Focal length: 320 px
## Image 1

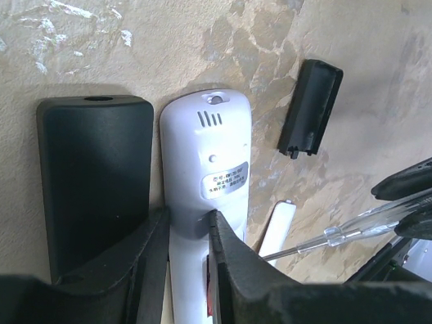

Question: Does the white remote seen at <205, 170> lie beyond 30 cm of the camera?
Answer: No.

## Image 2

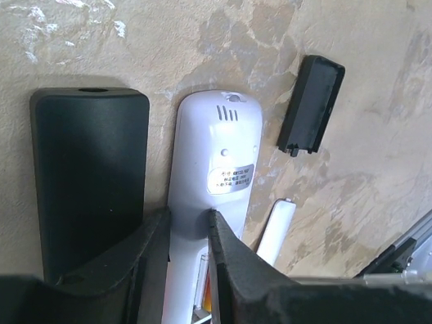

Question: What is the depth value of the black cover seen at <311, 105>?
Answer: 19.3 cm.

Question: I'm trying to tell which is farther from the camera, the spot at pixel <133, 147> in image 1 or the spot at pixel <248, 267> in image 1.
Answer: The spot at pixel <133, 147> in image 1.

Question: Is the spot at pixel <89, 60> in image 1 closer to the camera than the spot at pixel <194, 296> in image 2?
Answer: Yes.

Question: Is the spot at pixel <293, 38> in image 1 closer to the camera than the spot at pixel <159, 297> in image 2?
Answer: No.

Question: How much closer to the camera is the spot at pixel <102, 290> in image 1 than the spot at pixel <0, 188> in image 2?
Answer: 4.0 cm.

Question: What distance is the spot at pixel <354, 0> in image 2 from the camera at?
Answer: 19.2 cm.

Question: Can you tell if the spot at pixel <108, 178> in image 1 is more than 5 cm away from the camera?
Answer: Yes.

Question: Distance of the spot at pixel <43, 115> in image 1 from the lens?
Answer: 9.1 cm.

